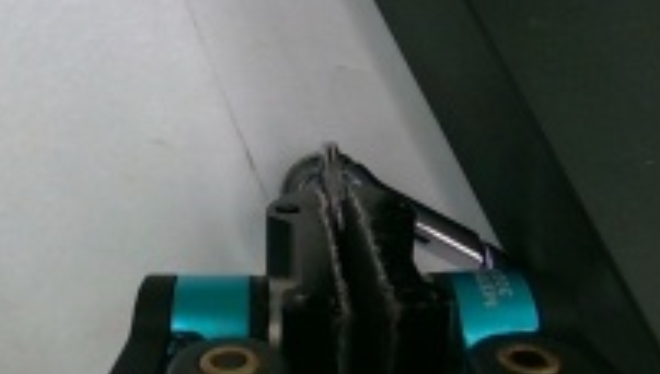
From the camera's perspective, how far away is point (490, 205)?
0.125 m

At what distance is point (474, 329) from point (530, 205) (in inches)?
1.58

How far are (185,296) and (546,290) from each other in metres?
0.044

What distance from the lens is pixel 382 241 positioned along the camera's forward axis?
8.8cm

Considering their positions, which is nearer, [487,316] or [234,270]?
[487,316]

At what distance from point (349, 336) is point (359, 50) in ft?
0.232

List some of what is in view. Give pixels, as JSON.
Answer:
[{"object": "small metal ring", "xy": [336, 178]}]

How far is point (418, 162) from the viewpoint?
5.17 inches

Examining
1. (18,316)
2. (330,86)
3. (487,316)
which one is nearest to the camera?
(487,316)

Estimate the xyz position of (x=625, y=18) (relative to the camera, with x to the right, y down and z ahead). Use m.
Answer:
(0.057, -0.033, 0.147)

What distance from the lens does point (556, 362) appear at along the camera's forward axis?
7.2cm

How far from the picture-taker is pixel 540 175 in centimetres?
11.0

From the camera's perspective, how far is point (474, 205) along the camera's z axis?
131mm

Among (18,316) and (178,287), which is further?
(18,316)

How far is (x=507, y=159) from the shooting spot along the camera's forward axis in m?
0.116

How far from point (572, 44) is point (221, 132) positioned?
0.070 meters

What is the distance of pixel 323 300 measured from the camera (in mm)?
80

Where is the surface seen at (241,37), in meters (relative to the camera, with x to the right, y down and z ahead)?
(-0.017, -0.028, 0.134)
